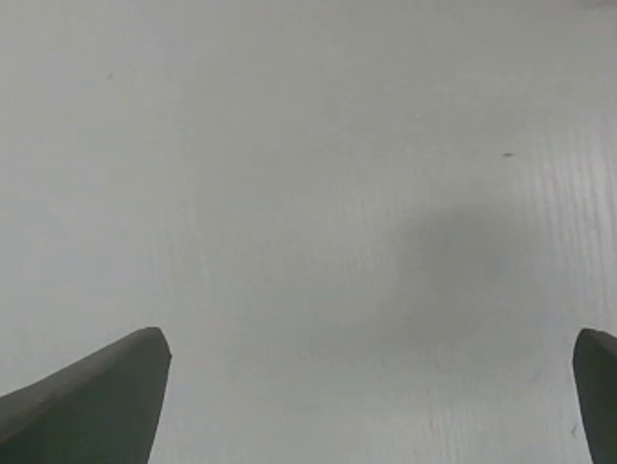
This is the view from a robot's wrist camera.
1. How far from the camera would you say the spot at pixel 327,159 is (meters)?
0.371m.
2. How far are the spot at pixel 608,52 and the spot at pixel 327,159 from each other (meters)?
0.149m.
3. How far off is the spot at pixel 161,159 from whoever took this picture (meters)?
0.392m.
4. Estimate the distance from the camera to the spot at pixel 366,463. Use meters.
0.377m.
